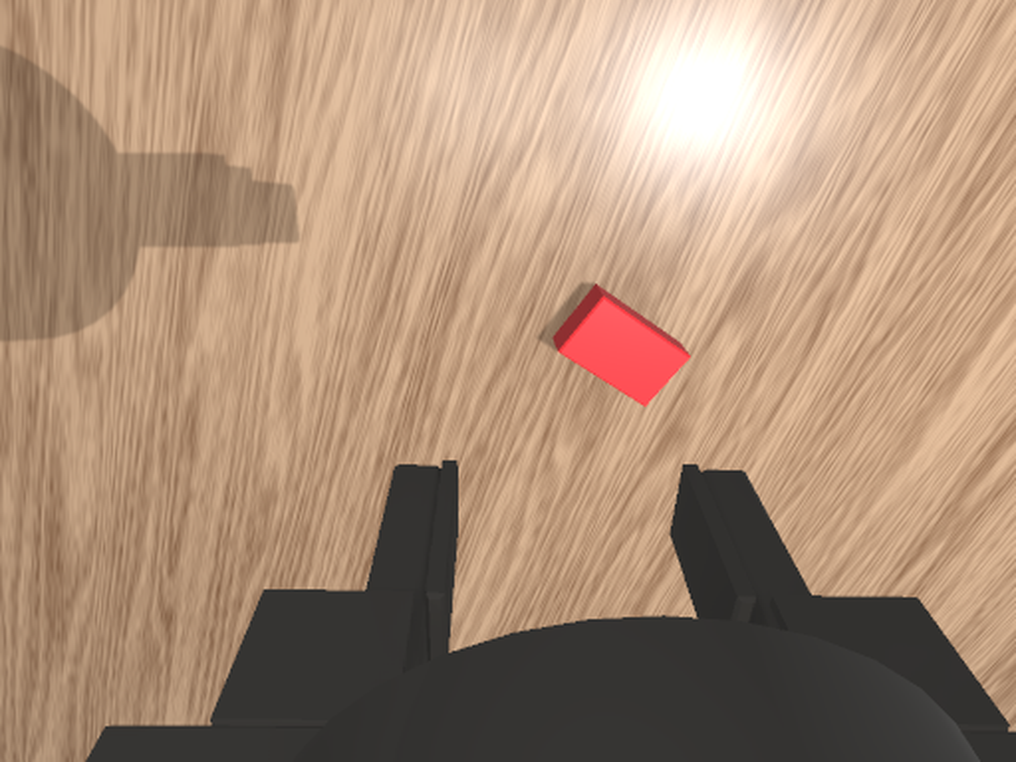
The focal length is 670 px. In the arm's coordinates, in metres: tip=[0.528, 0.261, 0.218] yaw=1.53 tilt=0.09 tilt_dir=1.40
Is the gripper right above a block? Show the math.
Block: at (620, 346)
Spot straight below the gripper: (491, 232)
Error right in the image: about 0.047 m
Error up in the image: about -0.038 m
Image right, in the arm's axes = (cos(yaw), sin(yaw)) = (cos(1.53), sin(1.53)) = (0.041, 0.999)
Image up, in the arm's axes = (-sin(yaw), cos(yaw)) = (-0.999, 0.041)
Move = error right * image right + error up * image up = 0.047 * (0.041, 0.999) + (-0.038) * (-0.999, 0.041) = (0.040, 0.045) m
Goal = tip + move = (0.528, 0.261) + (0.040, 0.045) = (0.568, 0.306) m
Length of the move = sqrt(0.040^2 + 0.045^2) = 0.060 m
Lined up (within 0.02 m)? 0.060 >= 0.02, so no
